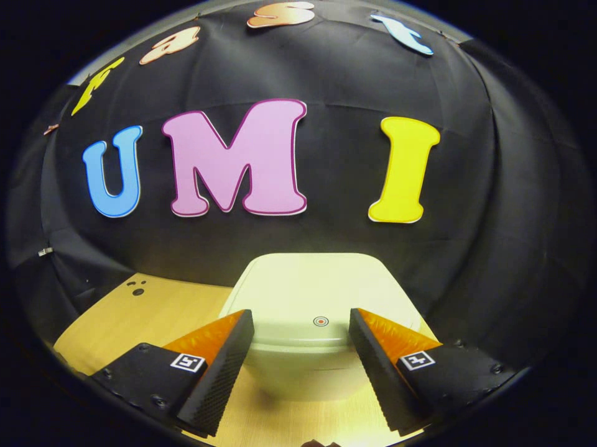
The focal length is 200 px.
i need the depth for the bin lid at (316, 292)
Use m.
Answer:
About 0.207 metres.
Say whether the surface at (423, 119) is located less than 0.72 metres from the camera that shot this.
Answer:
Yep.
Is the surface at (150, 317) or is the surface at (400, 296) the farther one from the camera?
Answer:
The surface at (150, 317).
Does the gap between the lens and the surface at (282, 128) exceed 0.2 metres?
Answer:
Yep.
Between the surface at (173, 176) and the surface at (137, 234), which is at greater depth?
Answer:
The surface at (137, 234).
